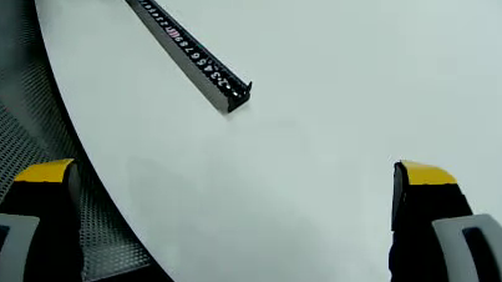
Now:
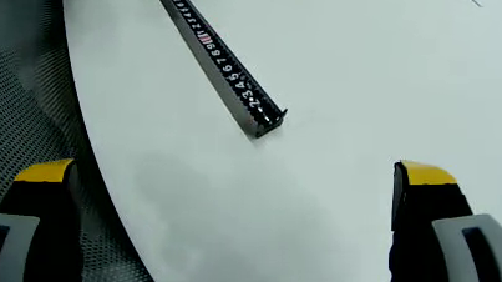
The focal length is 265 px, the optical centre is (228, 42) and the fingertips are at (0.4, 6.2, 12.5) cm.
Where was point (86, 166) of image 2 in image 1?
[81, 164]
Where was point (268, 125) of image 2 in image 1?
[237, 99]
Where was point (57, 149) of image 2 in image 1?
[41, 158]
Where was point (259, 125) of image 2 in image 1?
[229, 99]
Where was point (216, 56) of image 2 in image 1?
[184, 47]
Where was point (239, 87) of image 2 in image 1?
[208, 70]
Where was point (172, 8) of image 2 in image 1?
[140, 9]
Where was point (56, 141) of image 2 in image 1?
[39, 152]
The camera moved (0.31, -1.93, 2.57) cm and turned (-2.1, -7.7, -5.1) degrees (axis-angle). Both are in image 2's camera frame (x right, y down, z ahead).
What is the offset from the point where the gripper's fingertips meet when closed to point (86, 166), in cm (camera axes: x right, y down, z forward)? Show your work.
Same point in image 1: (81, 164)
Lens distortion: too large to triangulate
Depth by eye: about 17.8 cm
Right of the camera: about -11.7 cm
Down from the camera: about 10.2 cm
From the fingertips = (right, down, depth) - fingertips = (-11.7, 10.2, 17.8) - (0.4, 6.2, 12.5) = (-12.1, 4.0, 5.3) cm
Between the fingers? no
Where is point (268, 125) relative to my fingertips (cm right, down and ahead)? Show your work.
Same point in image 1: (237, 99)
Lens distortion: too large to triangulate
Depth by eye: about 18.6 cm
Right of the camera: about 2.9 cm
Down from the camera: about 6.1 cm
From the fingertips = (right, down, depth) - fingertips = (2.9, 6.1, 18.6) - (0.4, 6.2, 12.5) = (2.5, -0.1, 6.1) cm
Between the fingers? no
